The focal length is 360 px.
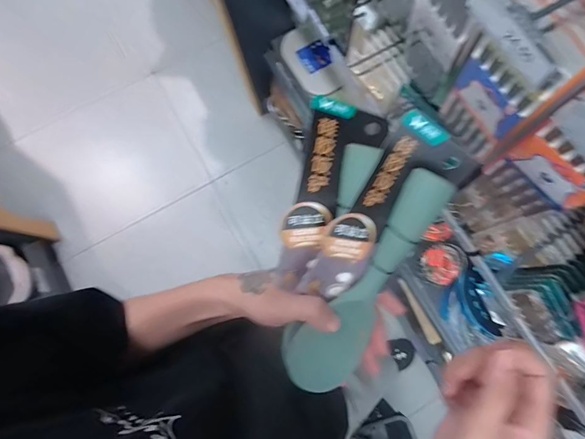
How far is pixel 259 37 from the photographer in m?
1.219

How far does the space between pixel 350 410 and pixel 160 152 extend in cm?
183.2

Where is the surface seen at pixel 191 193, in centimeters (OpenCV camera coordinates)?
(-45.8, -11.8, 168.2)

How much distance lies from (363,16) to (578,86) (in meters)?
0.525

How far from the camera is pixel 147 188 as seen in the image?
2.154m

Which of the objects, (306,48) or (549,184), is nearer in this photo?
(549,184)

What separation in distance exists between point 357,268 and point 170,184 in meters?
2.025

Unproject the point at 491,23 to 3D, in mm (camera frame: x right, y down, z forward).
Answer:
(179, -176, 307)

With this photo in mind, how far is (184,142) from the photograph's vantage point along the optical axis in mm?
2065

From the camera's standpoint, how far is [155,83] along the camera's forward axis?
1.896 metres

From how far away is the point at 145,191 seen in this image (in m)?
2.157

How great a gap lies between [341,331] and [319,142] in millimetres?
162

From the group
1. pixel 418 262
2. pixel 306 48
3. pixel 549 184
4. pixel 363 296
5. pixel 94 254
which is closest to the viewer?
pixel 363 296

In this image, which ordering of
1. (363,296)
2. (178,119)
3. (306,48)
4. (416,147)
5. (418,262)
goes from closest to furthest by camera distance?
(416,147), (363,296), (418,262), (306,48), (178,119)

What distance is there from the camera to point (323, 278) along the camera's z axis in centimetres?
29.7

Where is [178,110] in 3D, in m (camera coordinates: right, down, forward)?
(-0.603, -0.585, 1.979)

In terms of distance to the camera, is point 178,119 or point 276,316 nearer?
point 276,316

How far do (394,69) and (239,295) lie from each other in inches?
23.97

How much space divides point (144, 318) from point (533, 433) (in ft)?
1.151

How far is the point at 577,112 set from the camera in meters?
0.267

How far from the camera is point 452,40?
1.519ft

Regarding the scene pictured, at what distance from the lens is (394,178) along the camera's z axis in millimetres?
281

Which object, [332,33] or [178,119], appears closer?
[332,33]
